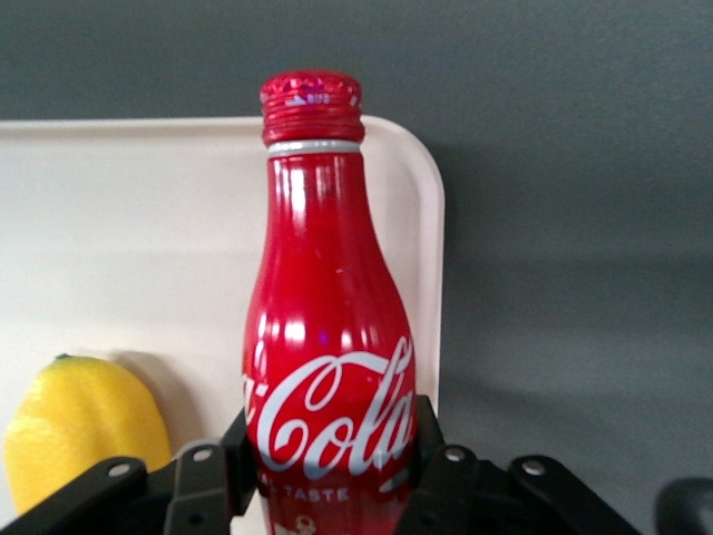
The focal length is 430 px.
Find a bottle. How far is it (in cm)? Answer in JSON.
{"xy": [330, 361], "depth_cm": 10.7}
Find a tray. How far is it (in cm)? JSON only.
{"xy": [132, 220], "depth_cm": 19.8}
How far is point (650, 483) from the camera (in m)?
0.187
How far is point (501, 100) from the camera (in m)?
0.180
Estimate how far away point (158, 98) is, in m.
0.194
